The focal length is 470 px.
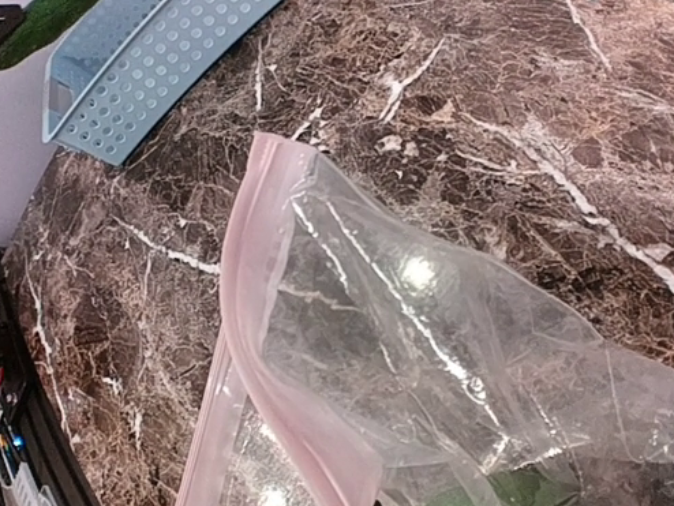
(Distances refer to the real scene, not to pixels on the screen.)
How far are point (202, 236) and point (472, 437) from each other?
0.738 feet

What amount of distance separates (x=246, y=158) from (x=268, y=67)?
3.42 inches

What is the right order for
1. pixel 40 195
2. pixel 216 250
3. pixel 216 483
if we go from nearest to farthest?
pixel 216 483 → pixel 216 250 → pixel 40 195

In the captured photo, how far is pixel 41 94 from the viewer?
532 millimetres

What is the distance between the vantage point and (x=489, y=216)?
0.721 ft

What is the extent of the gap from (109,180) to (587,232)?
1.375 feet

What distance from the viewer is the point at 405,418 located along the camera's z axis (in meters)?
0.199

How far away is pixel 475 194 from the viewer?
0.227m

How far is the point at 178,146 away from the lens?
1.244 feet

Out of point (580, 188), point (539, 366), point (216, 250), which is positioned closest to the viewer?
point (539, 366)

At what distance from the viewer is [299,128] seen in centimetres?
30.7

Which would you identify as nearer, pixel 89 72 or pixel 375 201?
pixel 375 201

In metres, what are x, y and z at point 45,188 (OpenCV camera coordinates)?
(-0.380, -0.088, 0.526)

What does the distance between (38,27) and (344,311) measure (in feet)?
1.023

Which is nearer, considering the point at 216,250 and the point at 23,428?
the point at 216,250

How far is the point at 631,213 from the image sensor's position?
18.4 centimetres

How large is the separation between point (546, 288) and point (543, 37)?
0.499 feet

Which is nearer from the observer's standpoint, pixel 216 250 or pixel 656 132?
pixel 656 132

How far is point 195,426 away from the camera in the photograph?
10.54 inches

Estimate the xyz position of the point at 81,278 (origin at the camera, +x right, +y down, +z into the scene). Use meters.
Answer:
(-0.242, 0.022, 0.397)

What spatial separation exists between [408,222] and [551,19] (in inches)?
6.13

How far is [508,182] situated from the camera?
8.66 inches

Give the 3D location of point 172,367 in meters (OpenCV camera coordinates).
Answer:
(-0.111, 0.076, 0.294)
